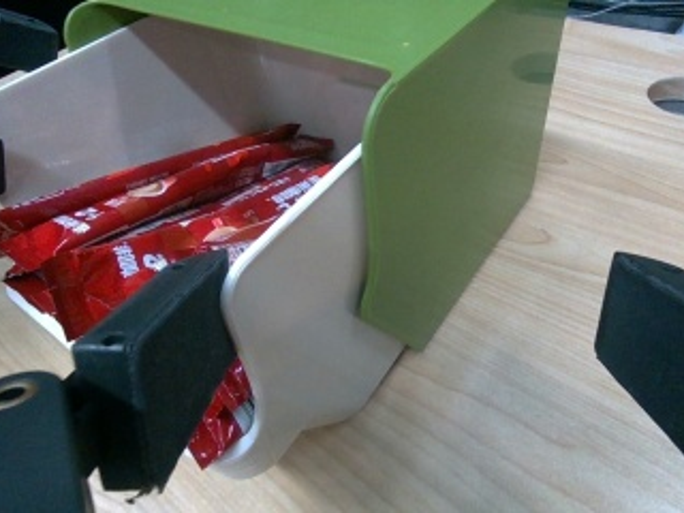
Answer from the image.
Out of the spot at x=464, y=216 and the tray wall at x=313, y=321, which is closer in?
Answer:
The tray wall at x=313, y=321
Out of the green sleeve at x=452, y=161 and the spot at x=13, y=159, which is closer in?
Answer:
The green sleeve at x=452, y=161
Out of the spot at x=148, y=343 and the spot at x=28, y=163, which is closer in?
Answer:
The spot at x=148, y=343
